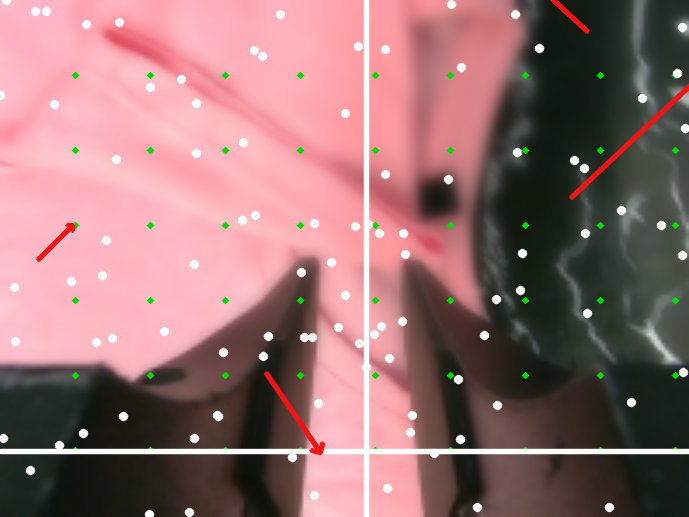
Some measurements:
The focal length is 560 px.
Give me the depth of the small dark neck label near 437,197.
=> approximately 215mm
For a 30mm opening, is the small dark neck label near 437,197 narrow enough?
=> yes
